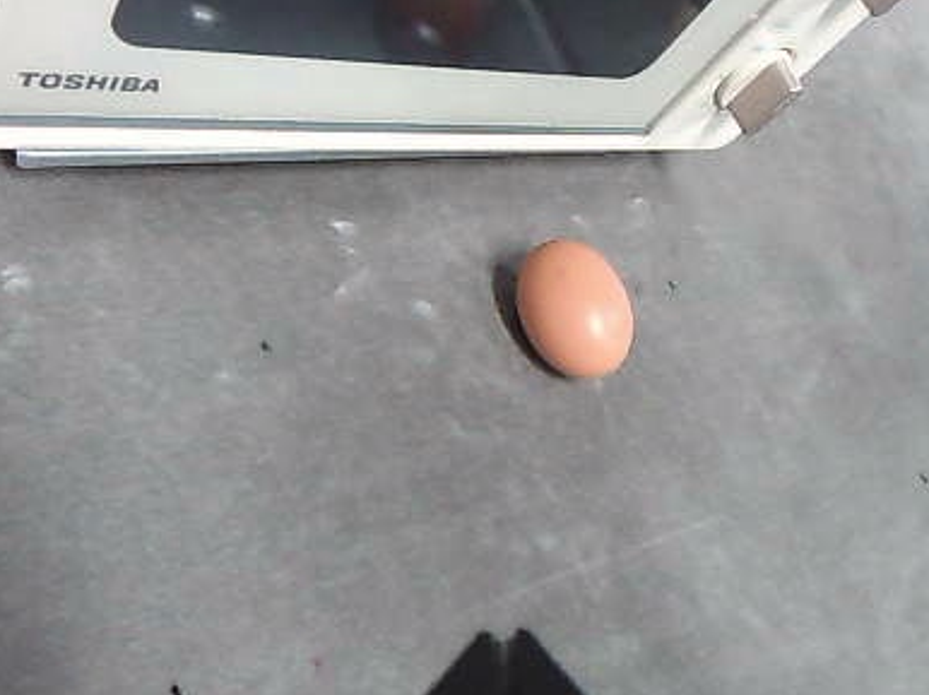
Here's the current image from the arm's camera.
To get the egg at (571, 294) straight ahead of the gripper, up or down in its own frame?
The gripper should go down.

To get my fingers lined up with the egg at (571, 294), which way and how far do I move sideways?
It's 2.5 cm to the right.

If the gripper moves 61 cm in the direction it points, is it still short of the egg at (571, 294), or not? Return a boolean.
false

